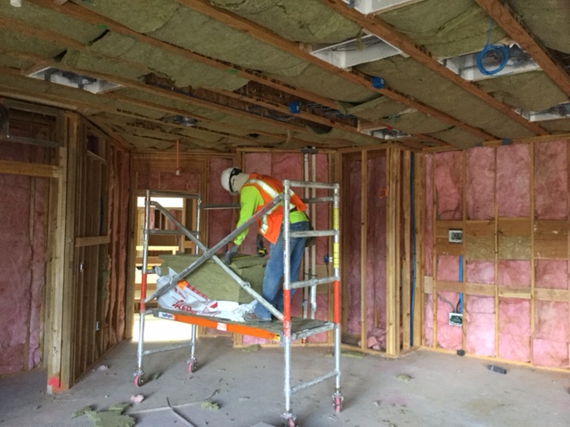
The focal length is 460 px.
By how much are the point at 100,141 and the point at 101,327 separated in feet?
6.88

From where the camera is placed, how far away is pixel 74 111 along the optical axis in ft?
13.8

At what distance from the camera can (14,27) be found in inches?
94.7

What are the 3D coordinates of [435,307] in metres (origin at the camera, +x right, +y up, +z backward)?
(1.90, -1.19, -5.83)

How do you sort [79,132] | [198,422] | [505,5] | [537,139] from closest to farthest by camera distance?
[505,5], [198,422], [79,132], [537,139]

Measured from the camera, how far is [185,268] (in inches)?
162

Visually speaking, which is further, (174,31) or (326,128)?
(326,128)

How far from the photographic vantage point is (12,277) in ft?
14.9

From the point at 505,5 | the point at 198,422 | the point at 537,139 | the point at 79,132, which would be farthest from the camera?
the point at 537,139

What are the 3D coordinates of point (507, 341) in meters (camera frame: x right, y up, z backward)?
(2.56, -1.47, -5.31)

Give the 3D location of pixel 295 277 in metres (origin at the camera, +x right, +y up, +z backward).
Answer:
(0.09, -0.56, -4.05)

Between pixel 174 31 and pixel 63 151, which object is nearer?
pixel 174 31

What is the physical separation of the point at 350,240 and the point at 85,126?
11.4 feet

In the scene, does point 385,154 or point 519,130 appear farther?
point 385,154

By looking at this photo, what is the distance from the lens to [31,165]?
392 cm

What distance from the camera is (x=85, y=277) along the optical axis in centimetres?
468

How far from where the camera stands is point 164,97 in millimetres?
3805

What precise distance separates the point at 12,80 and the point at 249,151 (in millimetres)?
3004

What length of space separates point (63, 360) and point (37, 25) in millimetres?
2944

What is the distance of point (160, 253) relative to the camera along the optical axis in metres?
10.9

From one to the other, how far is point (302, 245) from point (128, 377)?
7.48 feet

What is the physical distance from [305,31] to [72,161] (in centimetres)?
274

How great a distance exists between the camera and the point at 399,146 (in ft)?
18.3
